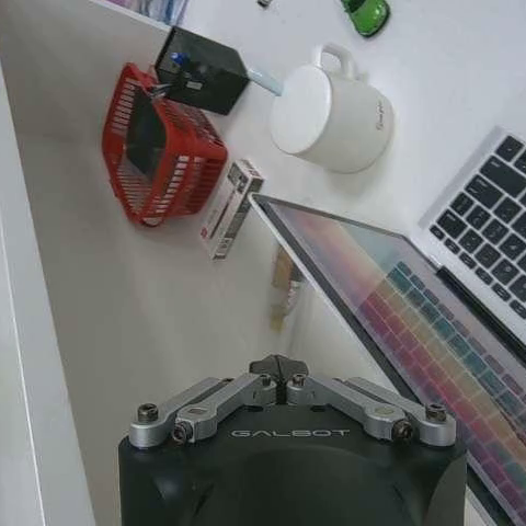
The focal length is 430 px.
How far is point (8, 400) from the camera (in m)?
0.213
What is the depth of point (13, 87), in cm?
67.5
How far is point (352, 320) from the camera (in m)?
0.219
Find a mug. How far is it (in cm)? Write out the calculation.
Position in the image: (331, 115)
Edge pixels: (271, 135), (381, 92)
Apparent span = √((381 − 271)² + (135 − 92)²) = 118 px
Physical span ≈ 11.7 cm
Depth = focal length × physical span ÷ apparent span = 430 × 11.7 ÷ 118 = 42.6 cm
